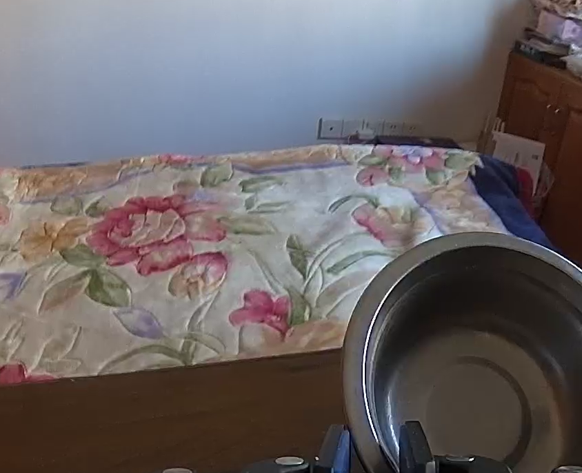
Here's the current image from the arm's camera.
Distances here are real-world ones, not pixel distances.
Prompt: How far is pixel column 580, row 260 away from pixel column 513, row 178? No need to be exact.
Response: 0.6 meters

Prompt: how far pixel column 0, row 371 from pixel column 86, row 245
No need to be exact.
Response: 0.3 meters

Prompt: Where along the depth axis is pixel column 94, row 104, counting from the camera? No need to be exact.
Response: 1.8 meters

